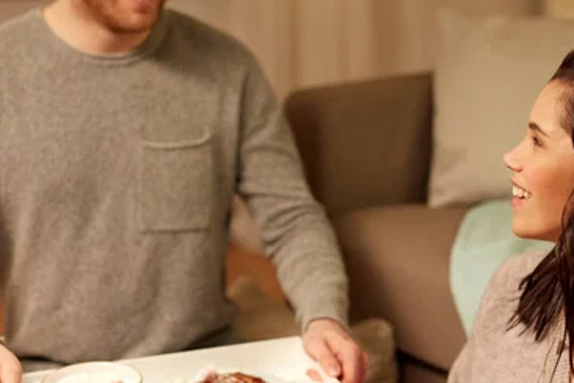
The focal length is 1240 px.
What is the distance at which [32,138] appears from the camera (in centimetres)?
172

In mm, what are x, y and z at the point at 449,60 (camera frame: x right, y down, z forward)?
(316, -255, 2402)

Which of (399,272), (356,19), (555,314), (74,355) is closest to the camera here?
(555,314)

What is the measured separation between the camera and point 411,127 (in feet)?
7.92

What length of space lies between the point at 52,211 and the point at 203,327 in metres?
0.28

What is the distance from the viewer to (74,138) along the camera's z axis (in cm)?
174

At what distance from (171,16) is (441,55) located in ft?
2.36

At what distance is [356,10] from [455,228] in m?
1.46

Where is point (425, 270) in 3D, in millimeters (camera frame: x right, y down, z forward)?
(233, 133, 2066)

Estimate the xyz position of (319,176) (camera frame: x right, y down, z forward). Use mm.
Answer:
(61, -28, 2336)

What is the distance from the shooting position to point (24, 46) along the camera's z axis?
175 centimetres

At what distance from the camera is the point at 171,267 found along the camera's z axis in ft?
5.83

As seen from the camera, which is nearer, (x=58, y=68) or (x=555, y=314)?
(x=555, y=314)

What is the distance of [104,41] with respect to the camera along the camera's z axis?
1770 millimetres

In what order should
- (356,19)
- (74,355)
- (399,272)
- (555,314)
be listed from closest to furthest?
1. (555,314)
2. (74,355)
3. (399,272)
4. (356,19)

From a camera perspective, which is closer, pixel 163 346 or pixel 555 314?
pixel 555 314

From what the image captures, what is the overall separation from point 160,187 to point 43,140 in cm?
18

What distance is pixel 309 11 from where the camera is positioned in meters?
3.51

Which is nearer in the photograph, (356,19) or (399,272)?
(399,272)

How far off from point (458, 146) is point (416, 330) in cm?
40

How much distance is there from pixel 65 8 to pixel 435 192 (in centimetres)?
88

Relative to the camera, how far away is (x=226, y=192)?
1.87 m

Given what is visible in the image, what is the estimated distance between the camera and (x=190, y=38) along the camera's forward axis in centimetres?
187
